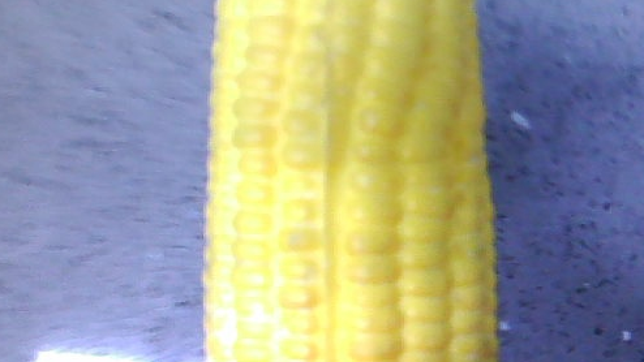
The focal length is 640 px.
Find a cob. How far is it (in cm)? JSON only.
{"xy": [353, 280], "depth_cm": 8.8}
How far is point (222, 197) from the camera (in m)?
0.092
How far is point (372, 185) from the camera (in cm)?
9.0
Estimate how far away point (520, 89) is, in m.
0.225
